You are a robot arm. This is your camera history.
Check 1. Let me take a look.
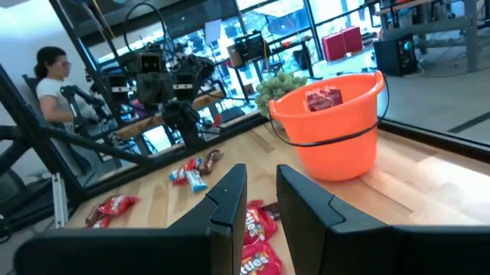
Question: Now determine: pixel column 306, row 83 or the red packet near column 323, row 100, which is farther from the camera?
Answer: pixel column 306, row 83

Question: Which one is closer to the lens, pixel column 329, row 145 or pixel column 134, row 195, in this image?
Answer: pixel column 329, row 145

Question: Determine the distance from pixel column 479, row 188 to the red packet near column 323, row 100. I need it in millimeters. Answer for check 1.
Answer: 249

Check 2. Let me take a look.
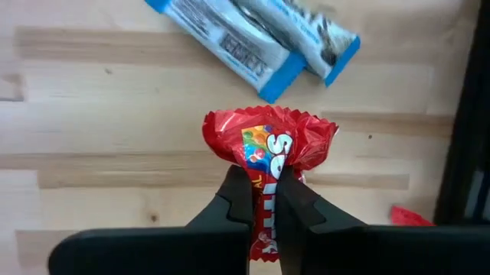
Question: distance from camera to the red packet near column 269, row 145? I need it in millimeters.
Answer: 94

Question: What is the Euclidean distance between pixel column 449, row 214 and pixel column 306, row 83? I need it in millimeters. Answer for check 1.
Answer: 417

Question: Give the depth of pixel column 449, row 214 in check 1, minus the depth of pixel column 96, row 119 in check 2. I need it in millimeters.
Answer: 116

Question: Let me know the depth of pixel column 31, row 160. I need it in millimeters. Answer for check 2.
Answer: 161

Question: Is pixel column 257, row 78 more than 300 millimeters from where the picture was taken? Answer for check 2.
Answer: no

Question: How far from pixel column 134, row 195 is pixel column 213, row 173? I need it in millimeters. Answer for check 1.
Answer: 220

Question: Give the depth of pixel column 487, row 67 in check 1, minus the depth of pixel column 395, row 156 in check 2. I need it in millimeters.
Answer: 2509

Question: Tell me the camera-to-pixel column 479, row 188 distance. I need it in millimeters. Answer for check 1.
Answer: 290

